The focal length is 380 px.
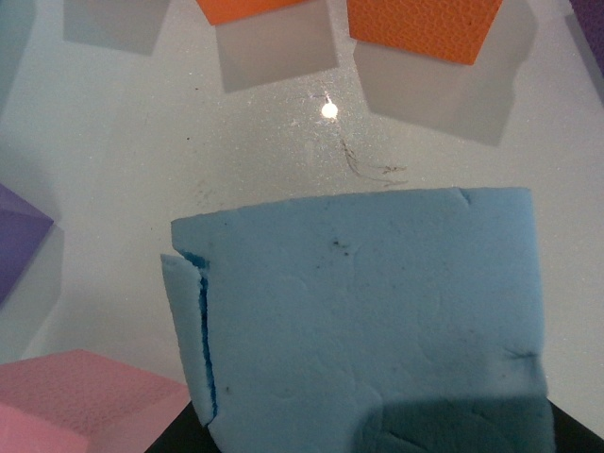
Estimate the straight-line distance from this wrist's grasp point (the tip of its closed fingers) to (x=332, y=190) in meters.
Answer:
0.083

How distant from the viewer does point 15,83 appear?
0.215m

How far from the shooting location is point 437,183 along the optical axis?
0.165m

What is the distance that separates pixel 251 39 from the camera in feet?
0.629

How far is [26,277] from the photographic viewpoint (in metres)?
0.195

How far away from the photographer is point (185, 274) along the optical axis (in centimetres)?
6.2

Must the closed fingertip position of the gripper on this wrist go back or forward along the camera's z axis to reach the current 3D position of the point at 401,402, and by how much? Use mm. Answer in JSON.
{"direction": "back", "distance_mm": 44}

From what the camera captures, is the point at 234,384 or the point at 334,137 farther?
the point at 334,137

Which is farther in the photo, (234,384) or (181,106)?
(181,106)

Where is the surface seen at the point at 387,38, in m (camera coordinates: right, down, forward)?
(0.038, -0.087, 0.169)

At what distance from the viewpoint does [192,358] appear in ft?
0.203

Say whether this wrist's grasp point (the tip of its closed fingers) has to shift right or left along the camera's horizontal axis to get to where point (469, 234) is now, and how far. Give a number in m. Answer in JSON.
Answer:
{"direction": "right", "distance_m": 0.019}

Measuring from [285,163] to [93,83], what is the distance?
12.1 centimetres

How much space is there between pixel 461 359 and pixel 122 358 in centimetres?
16.7

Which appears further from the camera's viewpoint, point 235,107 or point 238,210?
point 235,107

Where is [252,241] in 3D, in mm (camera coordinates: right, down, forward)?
(-8, 2, 62)

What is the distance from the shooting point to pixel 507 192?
0.060 m

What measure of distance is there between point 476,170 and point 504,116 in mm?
28

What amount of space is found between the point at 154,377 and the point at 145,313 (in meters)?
0.029

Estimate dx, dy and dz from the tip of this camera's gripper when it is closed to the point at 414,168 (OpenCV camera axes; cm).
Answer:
(4.2, -5.0, 6.7)

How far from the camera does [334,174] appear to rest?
0.569 feet

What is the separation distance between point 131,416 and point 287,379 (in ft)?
0.328

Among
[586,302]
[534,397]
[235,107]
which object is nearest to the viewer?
[534,397]

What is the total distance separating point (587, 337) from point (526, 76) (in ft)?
0.370

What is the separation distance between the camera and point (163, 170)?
0.190 m

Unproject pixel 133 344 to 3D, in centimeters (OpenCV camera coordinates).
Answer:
(-8.0, 5.4, 17.6)

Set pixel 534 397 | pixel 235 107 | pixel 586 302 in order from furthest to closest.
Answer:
pixel 235 107, pixel 586 302, pixel 534 397
